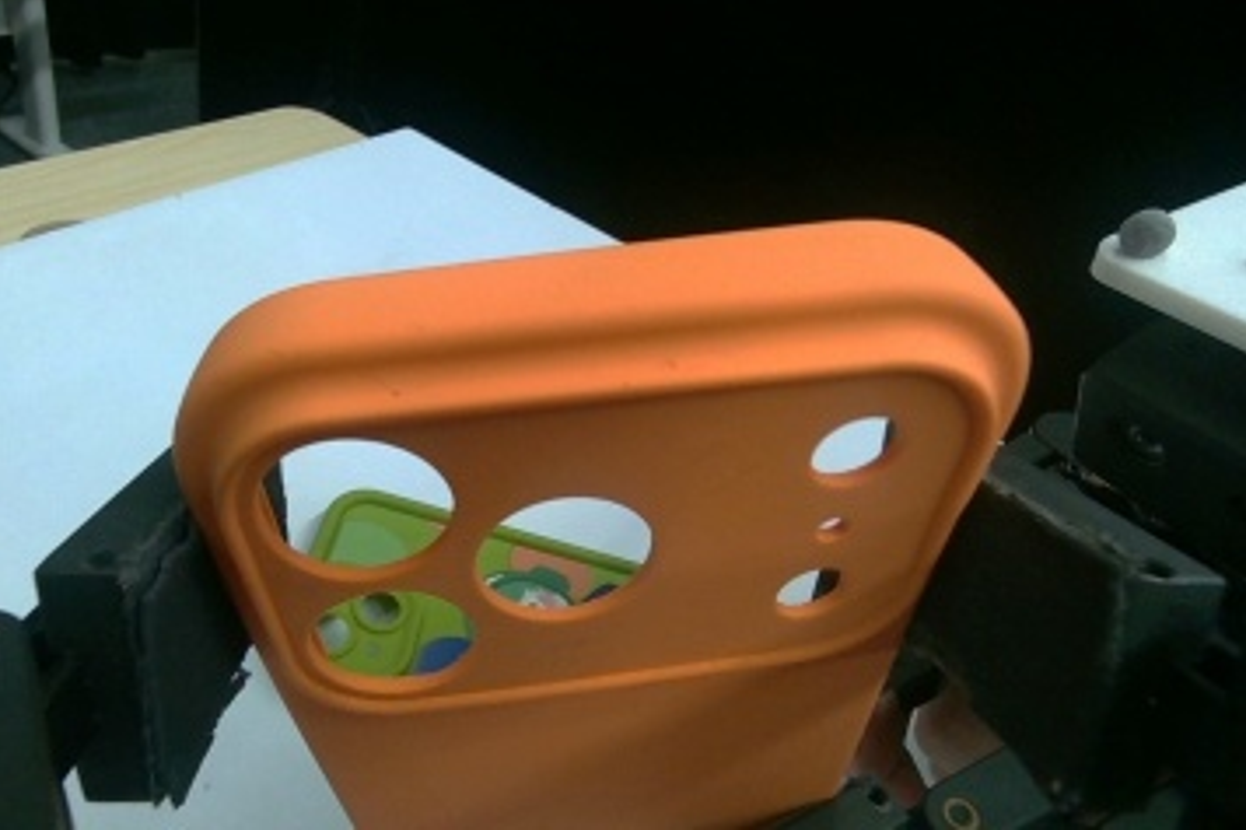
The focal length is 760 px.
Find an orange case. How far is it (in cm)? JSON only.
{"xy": [610, 390], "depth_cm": 6.1}
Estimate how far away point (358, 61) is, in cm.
148.8
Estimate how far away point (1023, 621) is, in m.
0.071
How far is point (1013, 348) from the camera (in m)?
0.063
